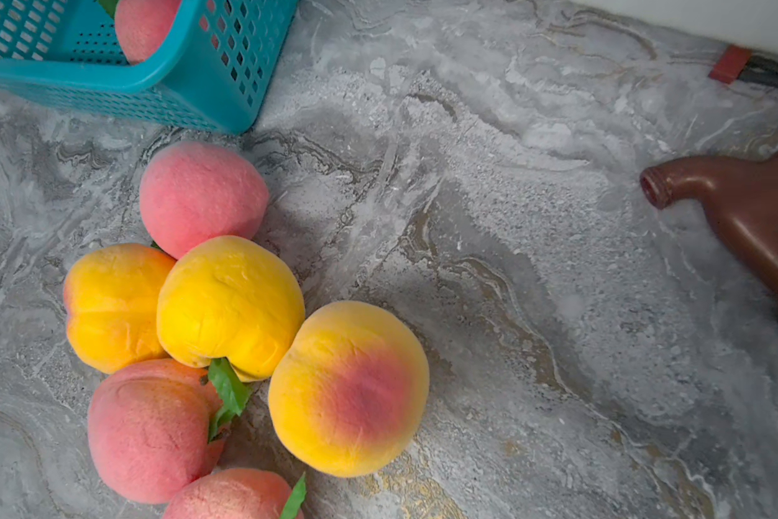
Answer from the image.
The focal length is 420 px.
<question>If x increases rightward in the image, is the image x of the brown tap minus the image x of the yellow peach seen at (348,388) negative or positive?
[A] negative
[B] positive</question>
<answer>B</answer>
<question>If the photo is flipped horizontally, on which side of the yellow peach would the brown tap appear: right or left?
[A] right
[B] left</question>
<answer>B</answer>
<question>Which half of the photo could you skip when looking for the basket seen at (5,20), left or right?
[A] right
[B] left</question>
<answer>A</answer>
